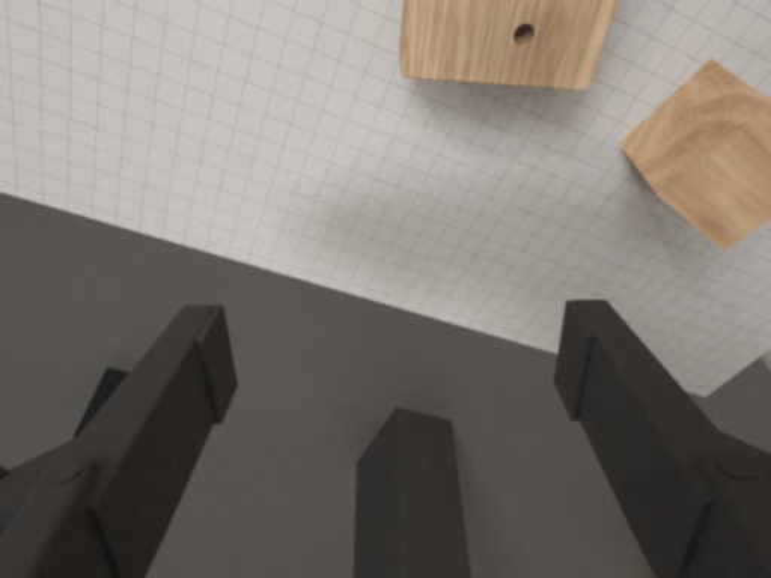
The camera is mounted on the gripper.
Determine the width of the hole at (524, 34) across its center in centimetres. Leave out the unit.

0.7

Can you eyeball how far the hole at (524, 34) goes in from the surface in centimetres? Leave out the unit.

0.9

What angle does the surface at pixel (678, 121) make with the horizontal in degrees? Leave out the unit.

90

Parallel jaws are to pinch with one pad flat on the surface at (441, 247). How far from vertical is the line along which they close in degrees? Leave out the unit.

0

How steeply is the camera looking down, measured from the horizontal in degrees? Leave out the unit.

48

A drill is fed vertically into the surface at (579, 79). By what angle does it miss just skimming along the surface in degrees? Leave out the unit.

90

